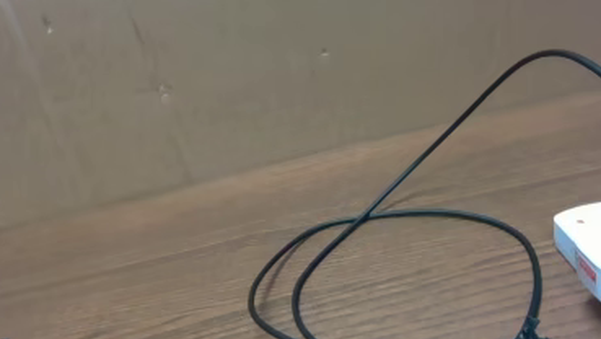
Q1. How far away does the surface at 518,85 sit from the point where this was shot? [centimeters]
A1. ~61.2 cm

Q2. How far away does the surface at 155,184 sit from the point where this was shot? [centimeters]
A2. ~65.8 cm

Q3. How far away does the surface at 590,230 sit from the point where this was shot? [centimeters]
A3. ~35.0 cm

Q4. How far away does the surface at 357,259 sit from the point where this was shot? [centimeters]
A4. ~43.2 cm

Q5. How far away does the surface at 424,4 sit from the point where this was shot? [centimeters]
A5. ~57.5 cm

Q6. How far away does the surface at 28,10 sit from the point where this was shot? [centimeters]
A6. ~57.1 cm

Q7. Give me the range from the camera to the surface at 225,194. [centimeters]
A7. ~60.1 cm

